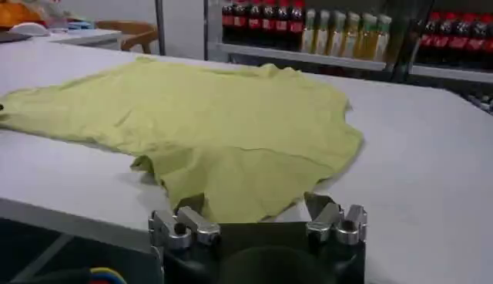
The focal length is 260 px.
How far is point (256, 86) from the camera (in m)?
0.54
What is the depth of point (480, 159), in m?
0.34
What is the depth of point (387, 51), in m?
1.25
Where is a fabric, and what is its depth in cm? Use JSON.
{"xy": [239, 135], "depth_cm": 34.3}
